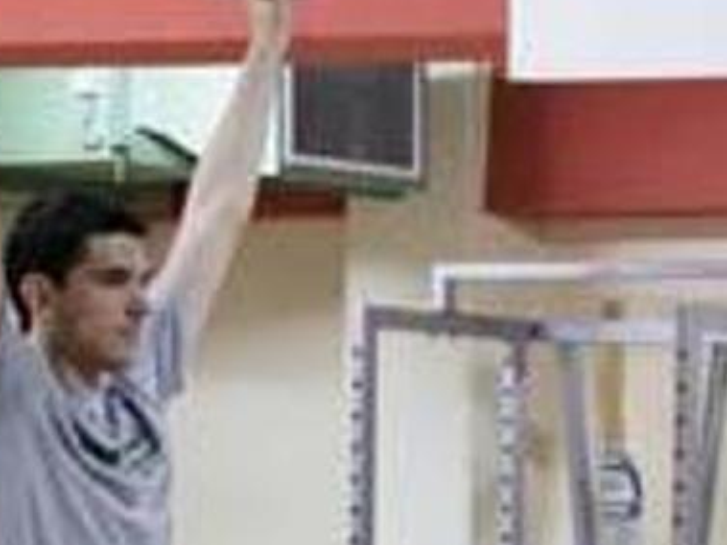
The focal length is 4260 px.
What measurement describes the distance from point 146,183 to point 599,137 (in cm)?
111

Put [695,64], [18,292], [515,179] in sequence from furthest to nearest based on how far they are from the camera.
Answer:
[515,179] > [695,64] > [18,292]

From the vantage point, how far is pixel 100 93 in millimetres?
9469

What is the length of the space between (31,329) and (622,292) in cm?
649

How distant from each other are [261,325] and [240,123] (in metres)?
6.23

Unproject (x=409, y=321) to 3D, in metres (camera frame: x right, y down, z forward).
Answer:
(0.08, 0.08, 7.38)

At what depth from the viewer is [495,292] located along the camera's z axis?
1029cm

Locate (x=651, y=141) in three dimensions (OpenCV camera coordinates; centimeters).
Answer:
(66, -30, 982)

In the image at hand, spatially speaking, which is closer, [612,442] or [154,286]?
[154,286]

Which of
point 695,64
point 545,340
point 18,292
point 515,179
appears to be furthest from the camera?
point 515,179

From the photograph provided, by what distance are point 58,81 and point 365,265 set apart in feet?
3.17

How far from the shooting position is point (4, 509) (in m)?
3.75

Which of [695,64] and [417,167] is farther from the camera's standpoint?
[417,167]

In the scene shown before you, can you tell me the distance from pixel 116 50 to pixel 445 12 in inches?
20.9

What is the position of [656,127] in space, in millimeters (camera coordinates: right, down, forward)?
(675, -333, 9805)

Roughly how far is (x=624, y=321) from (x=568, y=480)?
1.49 feet

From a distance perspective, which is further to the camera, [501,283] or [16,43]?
[501,283]

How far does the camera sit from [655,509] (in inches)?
414

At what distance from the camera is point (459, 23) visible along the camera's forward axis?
19.3 feet

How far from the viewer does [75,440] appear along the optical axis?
12.6ft

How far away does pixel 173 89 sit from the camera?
942cm

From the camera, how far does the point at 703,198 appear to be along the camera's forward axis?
9759 millimetres

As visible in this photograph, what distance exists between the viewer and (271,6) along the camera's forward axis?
478cm
